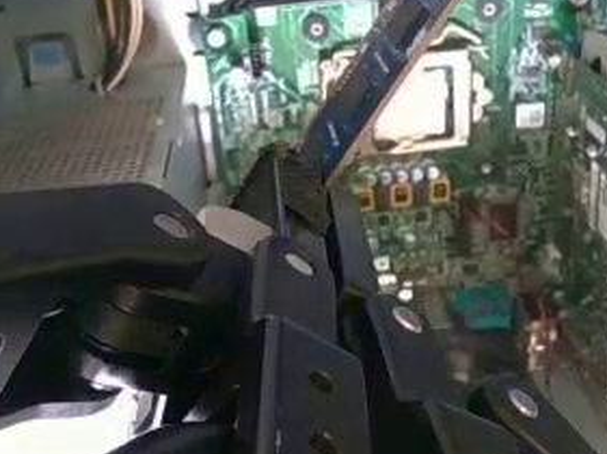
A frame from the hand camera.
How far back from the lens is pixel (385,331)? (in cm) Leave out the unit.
12.0

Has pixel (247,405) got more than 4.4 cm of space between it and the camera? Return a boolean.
True

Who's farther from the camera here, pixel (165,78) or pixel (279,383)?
pixel (165,78)

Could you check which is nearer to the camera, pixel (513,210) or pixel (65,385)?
pixel (65,385)

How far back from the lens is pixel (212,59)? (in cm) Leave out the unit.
37.6

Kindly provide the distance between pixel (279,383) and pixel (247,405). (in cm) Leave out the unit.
0.4

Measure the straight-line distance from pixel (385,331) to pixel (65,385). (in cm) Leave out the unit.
4.4

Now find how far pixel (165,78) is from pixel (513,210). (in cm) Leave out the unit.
18.0

